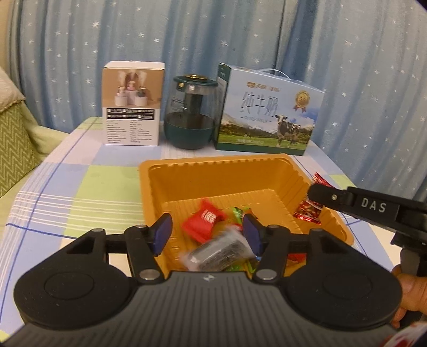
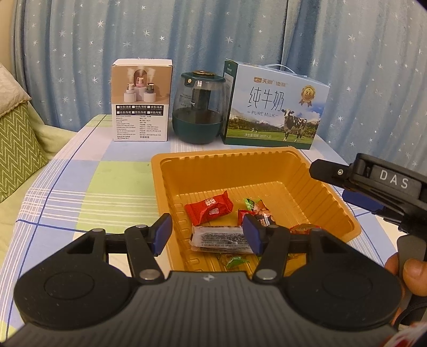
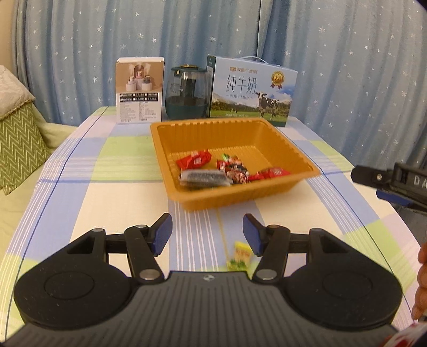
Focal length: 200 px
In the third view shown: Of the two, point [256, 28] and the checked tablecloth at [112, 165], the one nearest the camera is the checked tablecloth at [112, 165].
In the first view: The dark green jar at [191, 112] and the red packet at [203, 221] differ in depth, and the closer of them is the red packet.
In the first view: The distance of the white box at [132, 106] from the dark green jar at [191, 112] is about 12.9 cm.
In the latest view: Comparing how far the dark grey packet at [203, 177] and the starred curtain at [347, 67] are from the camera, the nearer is the dark grey packet.
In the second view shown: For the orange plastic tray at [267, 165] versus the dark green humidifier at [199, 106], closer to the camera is the orange plastic tray.
